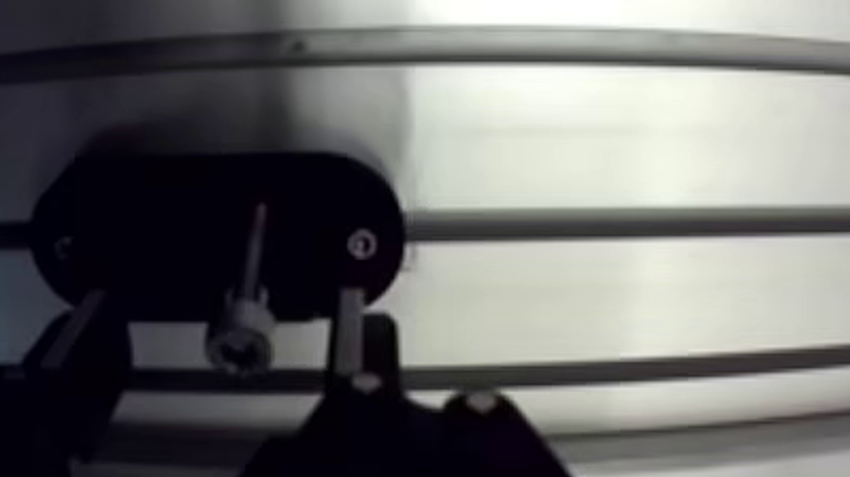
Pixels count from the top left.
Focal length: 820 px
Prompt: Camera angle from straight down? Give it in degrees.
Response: 25

